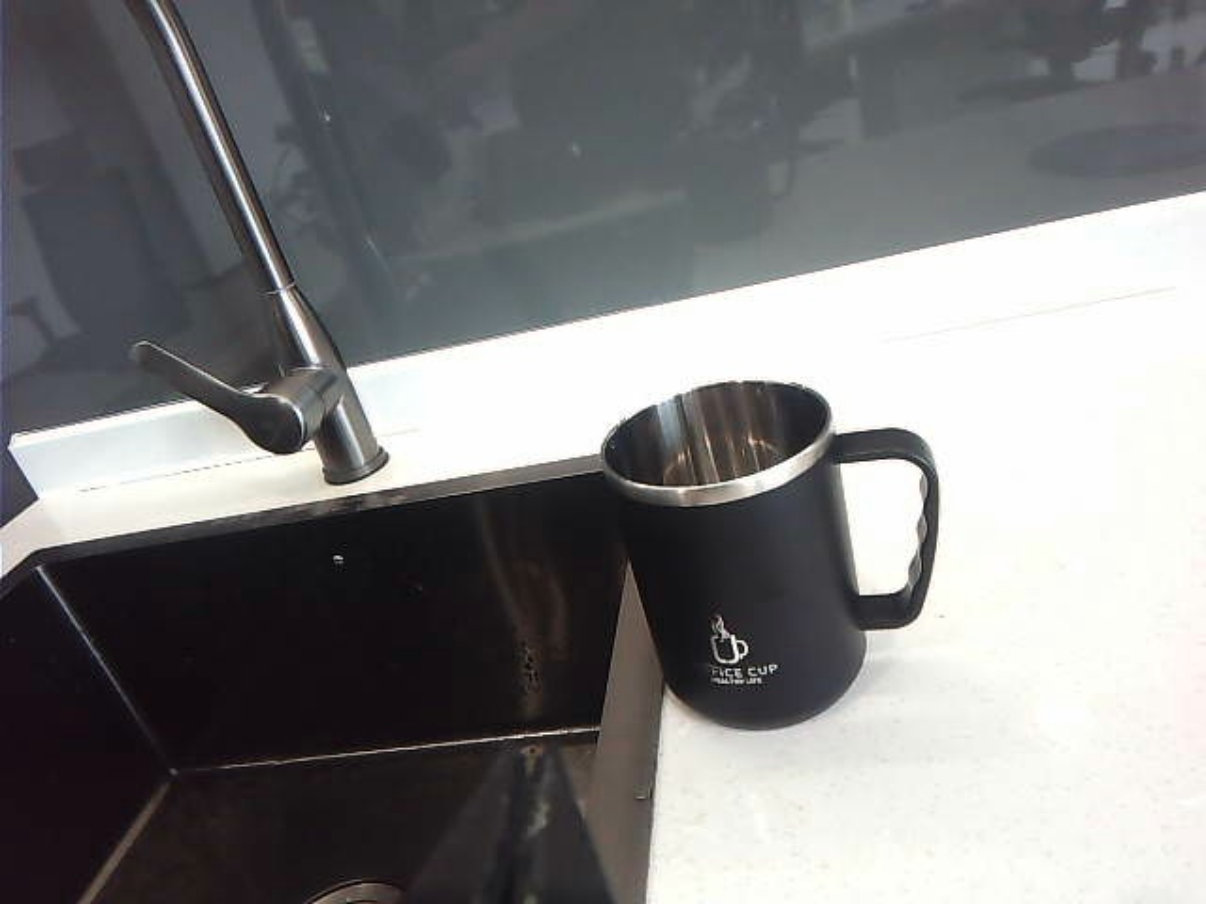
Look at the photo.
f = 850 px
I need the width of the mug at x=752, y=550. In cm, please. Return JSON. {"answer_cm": 10.8}
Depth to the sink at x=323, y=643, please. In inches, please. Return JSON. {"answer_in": 23.7}
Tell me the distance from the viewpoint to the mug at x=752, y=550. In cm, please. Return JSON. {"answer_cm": 27.9}
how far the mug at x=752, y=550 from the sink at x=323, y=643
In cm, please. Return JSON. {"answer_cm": 42.2}
